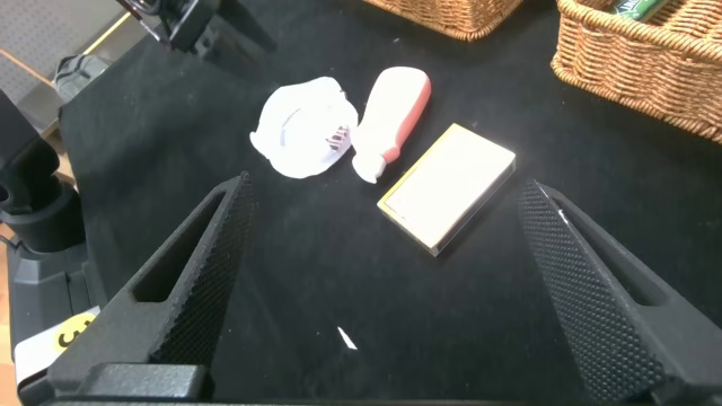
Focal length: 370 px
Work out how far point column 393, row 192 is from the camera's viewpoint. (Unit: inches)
about 11.8 in
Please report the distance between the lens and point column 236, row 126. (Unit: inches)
about 17.5 in
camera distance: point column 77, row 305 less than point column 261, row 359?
nope
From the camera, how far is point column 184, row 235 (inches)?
about 3.8 in
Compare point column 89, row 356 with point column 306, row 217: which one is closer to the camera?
point column 89, row 356
